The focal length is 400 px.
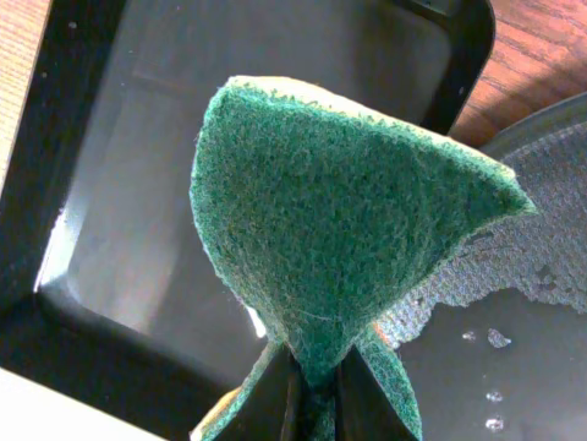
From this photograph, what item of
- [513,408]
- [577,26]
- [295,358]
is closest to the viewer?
[295,358]

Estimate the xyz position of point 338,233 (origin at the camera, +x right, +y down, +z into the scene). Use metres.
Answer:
(0.009, 0.003, 0.078)

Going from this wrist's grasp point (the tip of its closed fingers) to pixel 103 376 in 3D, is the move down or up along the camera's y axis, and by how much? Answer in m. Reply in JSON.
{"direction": "down", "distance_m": 0.059}

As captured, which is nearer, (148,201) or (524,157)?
(524,157)

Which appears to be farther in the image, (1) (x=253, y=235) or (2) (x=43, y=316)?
(2) (x=43, y=316)

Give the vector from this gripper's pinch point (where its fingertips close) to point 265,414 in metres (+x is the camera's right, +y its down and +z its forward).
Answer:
(-0.009, -0.003, -0.033)

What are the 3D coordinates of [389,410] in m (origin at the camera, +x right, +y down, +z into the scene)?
(0.015, 0.029, 0.060)

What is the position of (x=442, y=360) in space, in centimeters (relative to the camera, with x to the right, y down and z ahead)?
(9.1, 8.5, 23.7)

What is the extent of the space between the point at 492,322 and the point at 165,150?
216 mm

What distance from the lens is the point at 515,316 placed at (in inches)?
8.88

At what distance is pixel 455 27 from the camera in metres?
0.195

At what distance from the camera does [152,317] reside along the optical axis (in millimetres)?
256

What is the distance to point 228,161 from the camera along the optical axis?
0.083 m

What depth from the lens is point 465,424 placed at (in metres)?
0.243

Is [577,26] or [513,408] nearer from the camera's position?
[577,26]

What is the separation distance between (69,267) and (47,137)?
0.085 m

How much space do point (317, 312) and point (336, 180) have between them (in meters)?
0.027

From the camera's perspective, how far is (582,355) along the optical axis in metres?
0.225

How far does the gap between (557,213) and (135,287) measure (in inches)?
9.93

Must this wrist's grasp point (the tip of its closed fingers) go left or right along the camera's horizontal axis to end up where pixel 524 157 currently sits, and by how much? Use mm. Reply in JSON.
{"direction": "right", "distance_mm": 119}

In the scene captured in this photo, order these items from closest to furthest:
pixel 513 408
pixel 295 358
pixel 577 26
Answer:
pixel 295 358 < pixel 577 26 < pixel 513 408

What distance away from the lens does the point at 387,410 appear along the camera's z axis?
0.060 m

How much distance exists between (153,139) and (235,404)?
198mm

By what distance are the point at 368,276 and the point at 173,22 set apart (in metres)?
0.199

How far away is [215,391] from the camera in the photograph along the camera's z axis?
0.849 feet

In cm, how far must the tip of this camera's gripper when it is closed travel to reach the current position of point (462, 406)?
19.5

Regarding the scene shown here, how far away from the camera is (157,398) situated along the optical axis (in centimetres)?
24.3
